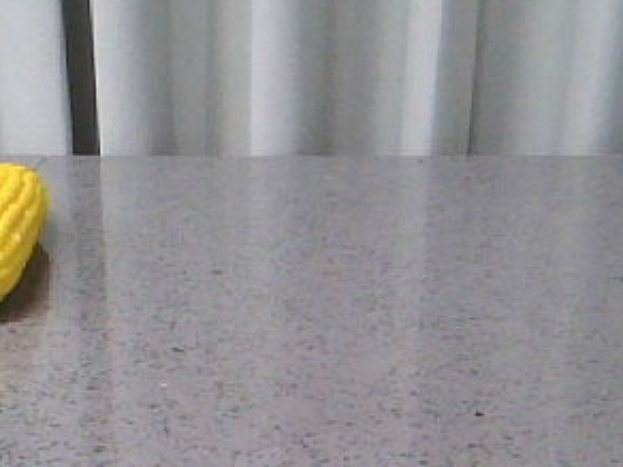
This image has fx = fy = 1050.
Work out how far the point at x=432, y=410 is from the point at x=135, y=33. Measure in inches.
approx 18.2 in

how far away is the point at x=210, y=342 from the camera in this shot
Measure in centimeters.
About 43.9 cm.

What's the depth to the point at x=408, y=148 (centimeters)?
Around 77.9 cm.

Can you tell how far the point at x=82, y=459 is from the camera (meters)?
Its depth is about 0.341 m.

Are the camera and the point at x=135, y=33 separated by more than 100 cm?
No.

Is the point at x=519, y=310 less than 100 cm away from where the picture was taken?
Yes.

